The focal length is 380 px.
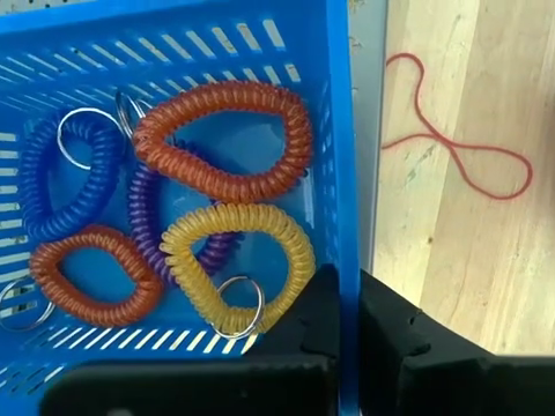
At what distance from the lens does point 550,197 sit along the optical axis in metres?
0.238

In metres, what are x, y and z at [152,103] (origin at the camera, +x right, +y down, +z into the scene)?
(-0.066, -0.055, 0.203)

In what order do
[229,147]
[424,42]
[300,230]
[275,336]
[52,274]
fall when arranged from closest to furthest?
[275,336] < [300,230] < [229,147] < [52,274] < [424,42]

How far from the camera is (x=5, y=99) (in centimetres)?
19.3

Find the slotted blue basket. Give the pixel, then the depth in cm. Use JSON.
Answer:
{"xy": [164, 46], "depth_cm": 14.0}

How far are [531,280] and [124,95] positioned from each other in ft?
0.912

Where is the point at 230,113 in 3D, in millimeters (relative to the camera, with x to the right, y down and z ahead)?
(-23, -47, 191)

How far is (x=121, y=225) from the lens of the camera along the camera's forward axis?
8.47 inches

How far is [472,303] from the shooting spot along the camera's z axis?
10.00 inches

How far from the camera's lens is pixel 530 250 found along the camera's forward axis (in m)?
0.243

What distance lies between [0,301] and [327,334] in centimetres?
22.3

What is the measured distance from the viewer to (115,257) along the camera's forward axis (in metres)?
0.205

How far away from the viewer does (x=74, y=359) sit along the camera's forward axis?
191 mm

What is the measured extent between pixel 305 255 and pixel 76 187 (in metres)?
0.143

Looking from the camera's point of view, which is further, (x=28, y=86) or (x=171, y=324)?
(x=171, y=324)

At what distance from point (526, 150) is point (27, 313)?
32.7cm

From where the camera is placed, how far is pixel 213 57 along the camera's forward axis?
151 mm

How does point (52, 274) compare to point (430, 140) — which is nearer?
point (52, 274)
